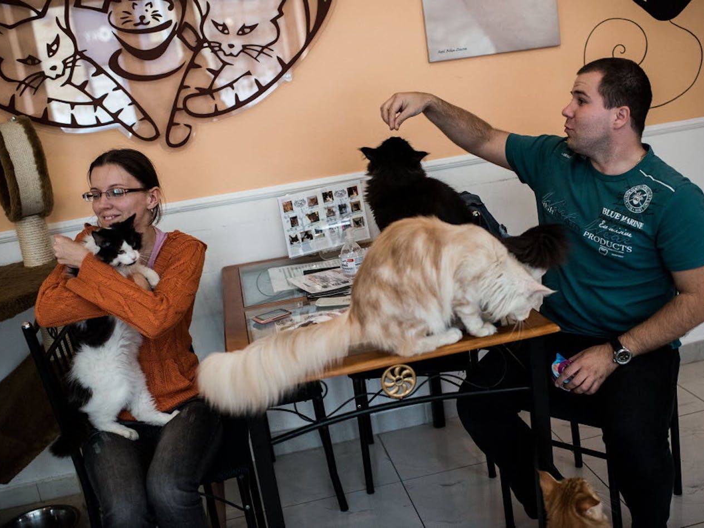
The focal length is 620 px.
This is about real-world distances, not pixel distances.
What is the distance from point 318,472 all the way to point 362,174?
1.22m

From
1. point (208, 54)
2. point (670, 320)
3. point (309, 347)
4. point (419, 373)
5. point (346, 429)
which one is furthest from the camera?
point (346, 429)

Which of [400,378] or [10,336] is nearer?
[400,378]

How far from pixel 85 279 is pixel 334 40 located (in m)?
1.32

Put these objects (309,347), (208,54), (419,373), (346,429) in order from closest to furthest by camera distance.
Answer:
1. (309,347)
2. (419,373)
3. (208,54)
4. (346,429)

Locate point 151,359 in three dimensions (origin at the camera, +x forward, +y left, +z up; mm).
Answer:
(1811, 583, -277)

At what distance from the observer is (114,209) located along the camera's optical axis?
1.81 metres

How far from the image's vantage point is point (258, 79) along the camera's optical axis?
2.34m

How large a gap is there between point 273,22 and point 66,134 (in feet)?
2.85

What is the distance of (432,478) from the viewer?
2342 millimetres

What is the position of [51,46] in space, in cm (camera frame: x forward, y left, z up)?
(222, 106, 77)

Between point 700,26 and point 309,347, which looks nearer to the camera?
point 309,347

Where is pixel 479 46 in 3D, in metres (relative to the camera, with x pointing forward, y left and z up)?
(2.44, -0.51, 0.86)

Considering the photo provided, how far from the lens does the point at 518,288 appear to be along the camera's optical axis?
1345 millimetres

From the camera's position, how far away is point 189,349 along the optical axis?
1.97 meters

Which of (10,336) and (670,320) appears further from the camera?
(10,336)

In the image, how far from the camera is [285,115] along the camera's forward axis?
2.39 m

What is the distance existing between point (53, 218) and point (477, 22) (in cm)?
179

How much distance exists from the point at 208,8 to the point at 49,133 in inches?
29.0

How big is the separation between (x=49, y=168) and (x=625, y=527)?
7.69 feet

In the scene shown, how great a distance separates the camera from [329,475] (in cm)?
248

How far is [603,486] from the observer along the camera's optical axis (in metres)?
2.15

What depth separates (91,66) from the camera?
2.25 metres
